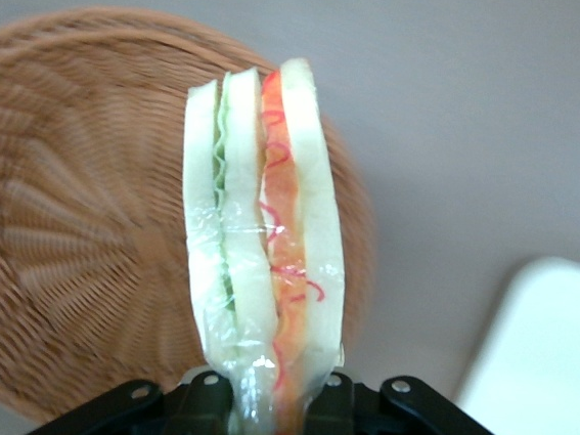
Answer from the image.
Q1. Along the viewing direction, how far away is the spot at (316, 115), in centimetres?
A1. Approx. 13.3 centimetres.

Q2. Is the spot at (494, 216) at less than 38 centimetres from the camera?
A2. Yes.

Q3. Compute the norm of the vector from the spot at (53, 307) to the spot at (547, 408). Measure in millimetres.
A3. Approx. 429 millimetres.

